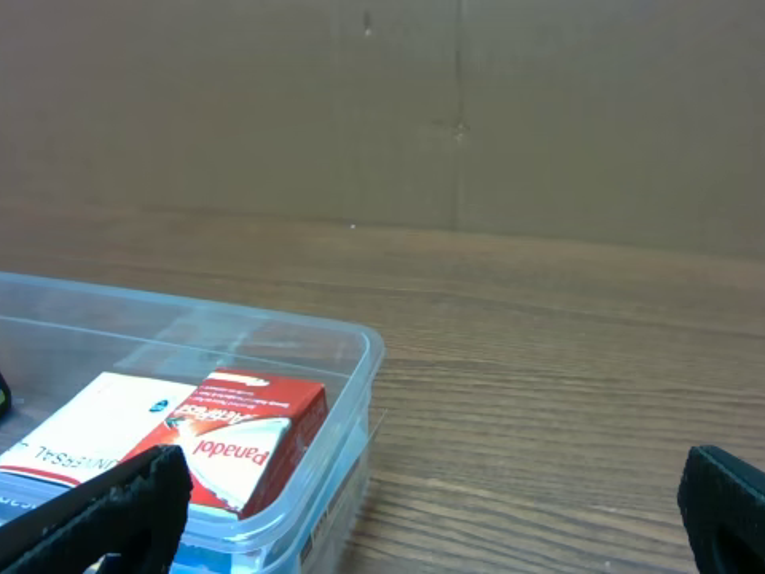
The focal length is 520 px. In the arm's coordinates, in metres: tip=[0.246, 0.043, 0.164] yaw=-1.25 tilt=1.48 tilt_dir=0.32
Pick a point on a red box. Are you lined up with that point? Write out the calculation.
Red box: pixel (238, 442)
Going straight down, the gripper lands: below the image
Error right in the image ≈ -0.089 m
Error up in the image ≈ 0.109 m
Image right, in the arm's axes = (cos(yaw), sin(yaw)) = (cos(-1.25), sin(-1.25)) = (0.315, -0.949)
Image up, in the arm's axes = (-sin(yaw), cos(yaw)) = (0.949, 0.315)
Move = error right · image right + error up · image up = -0.089 · (0.315, -0.949) + 0.109 · (0.949, 0.315) = (0.075, 0.119) m
New position = tip + move = (0.246, 0.043) + (0.075, 0.119) = (0.321, 0.162) m
Distance to move = √(0.075² + 0.119²) = 0.141 m
Lined up (within 0.02 m)? 0.141 ≥ 0.02, so no
